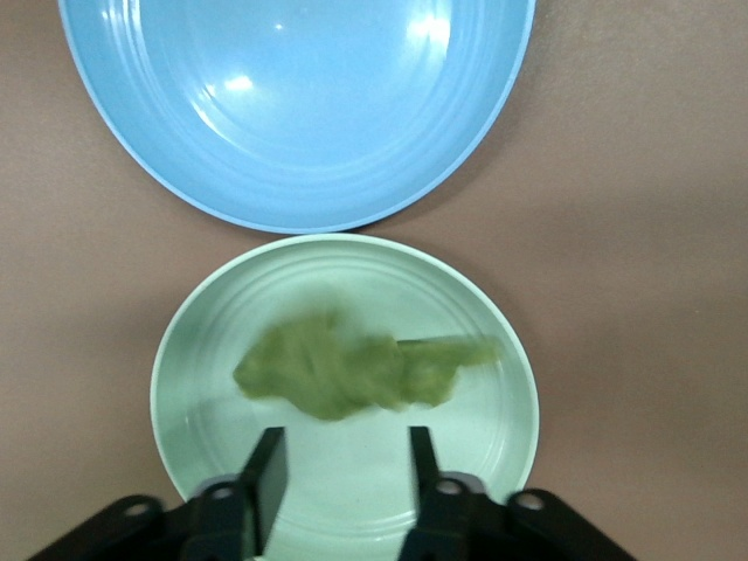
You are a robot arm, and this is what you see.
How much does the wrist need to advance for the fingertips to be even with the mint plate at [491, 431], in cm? 7
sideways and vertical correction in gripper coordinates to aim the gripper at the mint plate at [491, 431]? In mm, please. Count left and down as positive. -70, 25
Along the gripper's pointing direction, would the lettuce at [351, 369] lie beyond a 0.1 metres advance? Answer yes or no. no
